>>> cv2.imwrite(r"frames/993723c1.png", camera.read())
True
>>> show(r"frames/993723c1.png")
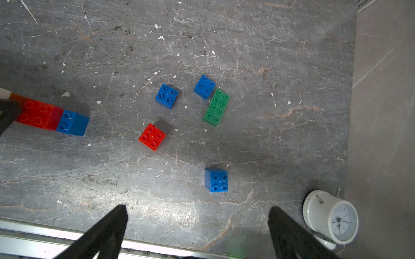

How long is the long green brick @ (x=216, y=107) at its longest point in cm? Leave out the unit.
6.7
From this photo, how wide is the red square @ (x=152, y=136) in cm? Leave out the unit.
3.3
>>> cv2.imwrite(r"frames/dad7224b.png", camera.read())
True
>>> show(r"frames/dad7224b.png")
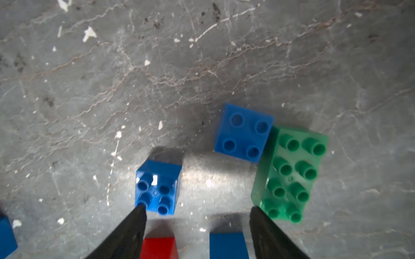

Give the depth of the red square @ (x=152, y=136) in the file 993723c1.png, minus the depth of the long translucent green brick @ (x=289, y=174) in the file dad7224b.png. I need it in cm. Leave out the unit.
13.5
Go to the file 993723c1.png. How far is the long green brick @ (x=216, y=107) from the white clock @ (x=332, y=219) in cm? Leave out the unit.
29.8
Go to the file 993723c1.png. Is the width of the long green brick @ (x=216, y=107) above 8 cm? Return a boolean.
False
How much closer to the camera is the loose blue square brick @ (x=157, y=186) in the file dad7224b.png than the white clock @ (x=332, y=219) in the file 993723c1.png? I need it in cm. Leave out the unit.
16.6
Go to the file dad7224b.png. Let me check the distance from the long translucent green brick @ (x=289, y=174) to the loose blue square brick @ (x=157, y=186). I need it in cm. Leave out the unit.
9.5
